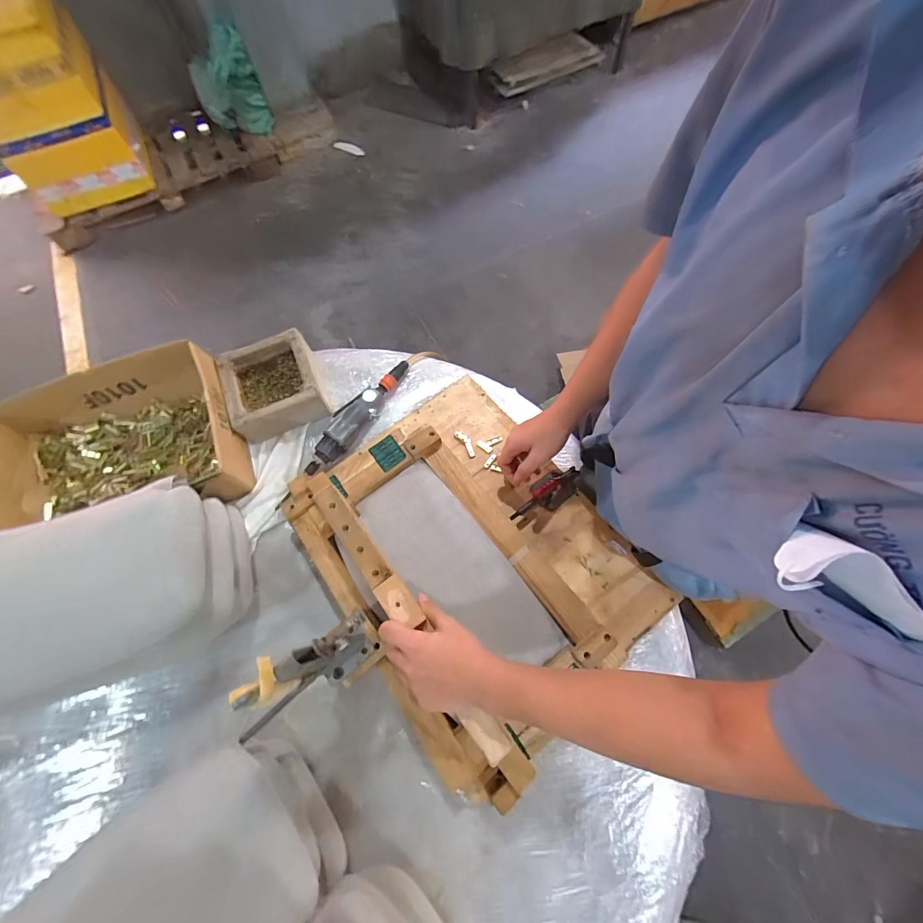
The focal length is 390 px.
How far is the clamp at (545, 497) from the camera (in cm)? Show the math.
Edges: (514, 520), (578, 469)
Physical size ~ 13.4 cm
Size in the image = sqrt((578 - 514)**2 + (520 - 469)**2) = 82 px
Distance = focal length * physical size / size in the image = 390 * 13.4 / 82 = 63.7 cm
